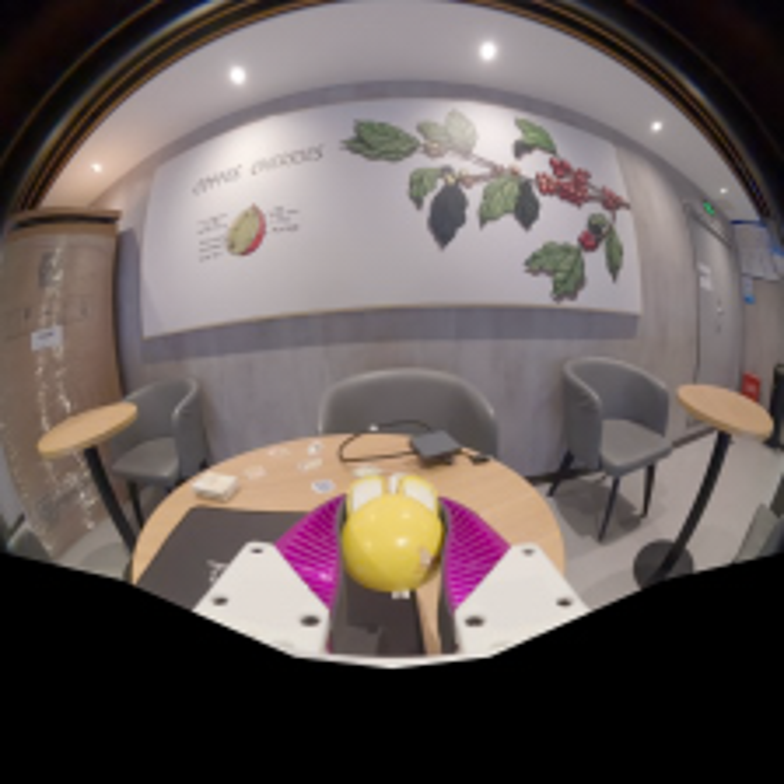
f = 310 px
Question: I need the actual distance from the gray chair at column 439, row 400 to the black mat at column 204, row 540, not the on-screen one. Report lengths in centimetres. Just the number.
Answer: 102.9

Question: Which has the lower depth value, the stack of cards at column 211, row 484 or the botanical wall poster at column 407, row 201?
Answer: stack of cards

